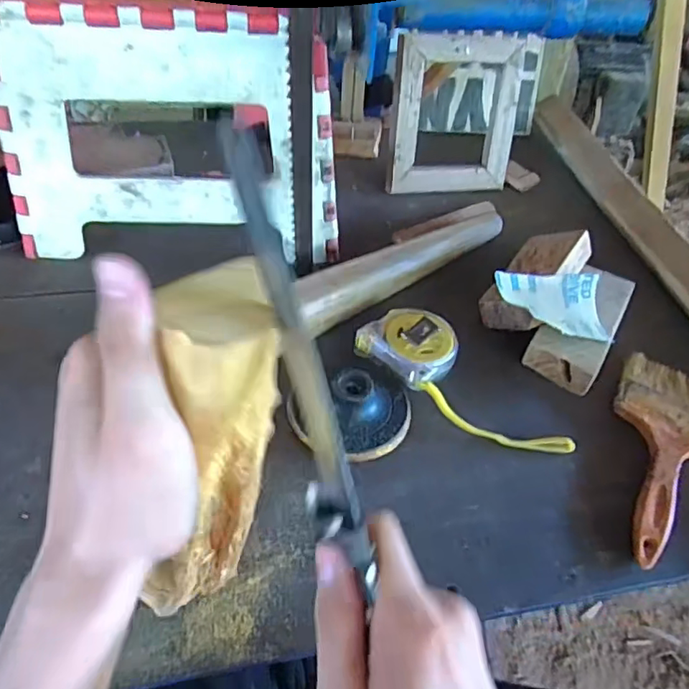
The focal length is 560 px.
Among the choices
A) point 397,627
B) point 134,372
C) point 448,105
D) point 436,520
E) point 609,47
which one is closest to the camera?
point 134,372

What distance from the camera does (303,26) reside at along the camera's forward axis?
356 millimetres

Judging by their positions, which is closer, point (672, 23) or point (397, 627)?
point (397, 627)

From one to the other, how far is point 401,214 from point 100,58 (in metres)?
0.322

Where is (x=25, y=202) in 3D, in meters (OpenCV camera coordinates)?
(-0.275, -0.123, 0.484)

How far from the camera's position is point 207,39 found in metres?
0.426

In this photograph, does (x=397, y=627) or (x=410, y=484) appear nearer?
(x=397, y=627)

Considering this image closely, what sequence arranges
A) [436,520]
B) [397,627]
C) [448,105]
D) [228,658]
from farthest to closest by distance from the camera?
[448,105], [436,520], [228,658], [397,627]

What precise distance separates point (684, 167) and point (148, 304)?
7.063 ft

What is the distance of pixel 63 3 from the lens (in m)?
0.395

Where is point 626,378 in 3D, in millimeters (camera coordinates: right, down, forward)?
(234, 28, 466)

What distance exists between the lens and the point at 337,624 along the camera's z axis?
219 mm

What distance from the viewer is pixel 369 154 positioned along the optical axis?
0.696 metres

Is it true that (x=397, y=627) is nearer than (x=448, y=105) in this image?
Yes

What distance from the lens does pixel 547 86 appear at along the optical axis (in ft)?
4.040

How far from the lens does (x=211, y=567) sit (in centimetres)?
31.3

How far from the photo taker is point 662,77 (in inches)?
45.00

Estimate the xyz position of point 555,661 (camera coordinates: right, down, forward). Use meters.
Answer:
(0.379, 0.571, 1.013)

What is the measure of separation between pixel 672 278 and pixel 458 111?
14.02 inches

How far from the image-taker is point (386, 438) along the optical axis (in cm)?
41.1

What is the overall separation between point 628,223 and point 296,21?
43.6 centimetres

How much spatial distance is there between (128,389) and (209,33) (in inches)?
13.59

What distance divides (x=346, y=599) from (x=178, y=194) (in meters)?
0.385
